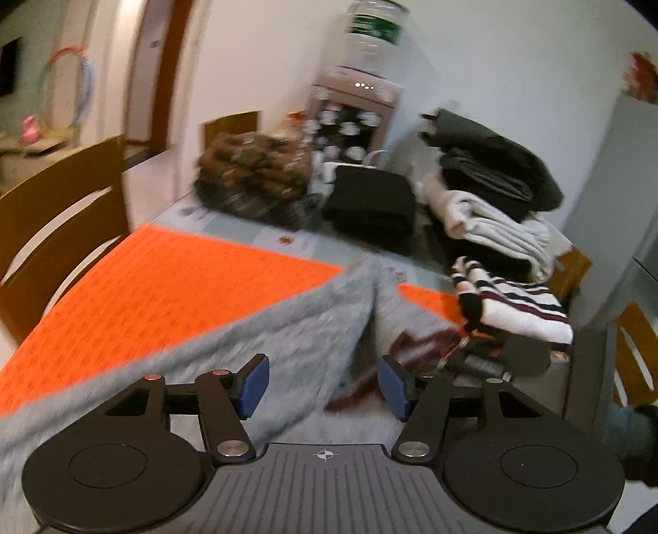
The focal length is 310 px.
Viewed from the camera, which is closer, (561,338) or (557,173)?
(561,338)

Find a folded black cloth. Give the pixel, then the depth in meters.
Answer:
(370, 206), 0.538 meters

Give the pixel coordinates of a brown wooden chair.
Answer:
[61,230]

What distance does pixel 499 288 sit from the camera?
474mm

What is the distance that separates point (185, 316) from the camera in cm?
33.9

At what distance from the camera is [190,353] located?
0.245 meters

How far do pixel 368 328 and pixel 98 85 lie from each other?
2.770 m

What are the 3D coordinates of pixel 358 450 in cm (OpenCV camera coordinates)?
(0.8, 3.6, 6.0)

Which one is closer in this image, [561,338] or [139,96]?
[561,338]

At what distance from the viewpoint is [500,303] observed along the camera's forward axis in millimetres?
420

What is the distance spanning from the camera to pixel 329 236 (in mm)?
589

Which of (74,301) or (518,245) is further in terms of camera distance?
(518,245)

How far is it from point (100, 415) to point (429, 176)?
30.89 inches

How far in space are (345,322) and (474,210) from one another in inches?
15.05

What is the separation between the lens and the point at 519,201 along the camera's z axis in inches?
21.07

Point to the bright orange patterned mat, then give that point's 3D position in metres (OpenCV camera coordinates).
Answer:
(156,284), at (-0.221, -0.002, 0.363)

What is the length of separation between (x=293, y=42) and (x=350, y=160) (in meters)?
0.543

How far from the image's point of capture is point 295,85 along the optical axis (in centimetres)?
98.5

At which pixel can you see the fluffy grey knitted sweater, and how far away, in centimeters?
(230, 349), 26.7 centimeters

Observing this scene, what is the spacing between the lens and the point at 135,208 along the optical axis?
1.963 meters

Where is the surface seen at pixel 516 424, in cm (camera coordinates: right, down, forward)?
(4.8, 3.5, 6.0)
